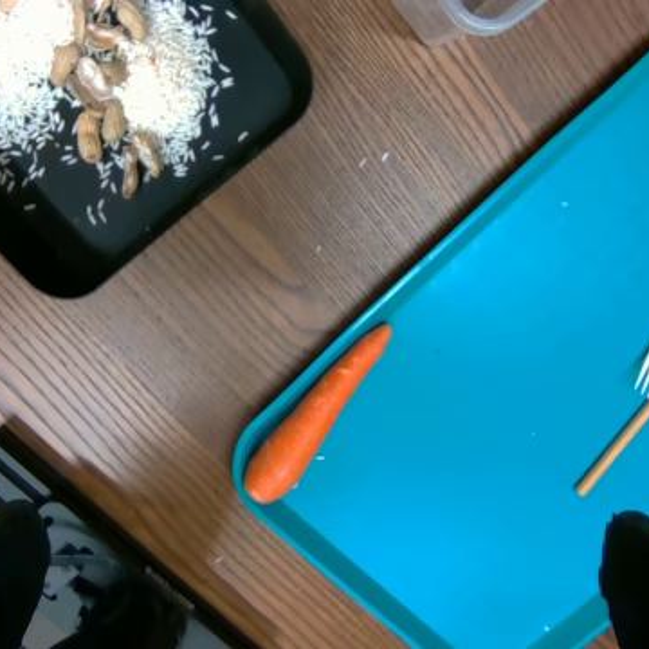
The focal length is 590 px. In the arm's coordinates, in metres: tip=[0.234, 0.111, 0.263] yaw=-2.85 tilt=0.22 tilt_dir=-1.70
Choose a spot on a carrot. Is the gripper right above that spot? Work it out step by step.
Carrot: pixel (285, 453)
Spot straight below the gripper: (286, 268)
Gap right in the image ≈ -0.002 m
Gap up in the image ≈ -0.110 m
Image right, in the arm's axes = (cos(yaw), sin(yaw)) = (cos(-2.85), sin(-2.85)) = (-0.958, -0.287)
Image up, in the arm's axes = (-sin(yaw), cos(yaw)) = (0.287, -0.958)
Move = gap right × image right + gap up × image up = -0.002 × (-0.958, -0.287) + (-0.110) × (0.287, -0.958) = (-0.030, 0.106) m
New position = tip + move = (0.234, 0.111) + (-0.030, 0.106) = (0.204, 0.217) m
Length of the move = √((-0.030)² + 0.106²) = 0.110 m
Lined up (within 0.02 m)? 0.110 ≥ 0.02, so no
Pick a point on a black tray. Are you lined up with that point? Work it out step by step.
Black tray: pixel (65, 251)
Spot straight below the gripper: (286, 268)
Gap right in the image ≈ -0.129 m
Gap up in the image ≈ 0.009 m
Image right, in the arm's axes = (cos(yaw), sin(yaw)) = (cos(-2.85), sin(-2.85)) = (-0.958, -0.287)
Image up, in the arm's axes = (-sin(yaw), cos(yaw)) = (0.287, -0.958)
Move = gap right × image right + gap up × image up = -0.129 × (-0.958, -0.287) + 0.009 × (0.287, -0.958) = (0.126, 0.028) m
New position = tip + move = (0.234, 0.111) + (0.126, 0.028) = (0.360, 0.139) m
Length of the move = √(0.126² + 0.028²) = 0.129 m
Lined up (within 0.02 m)? 0.129 ≥ 0.02, so no
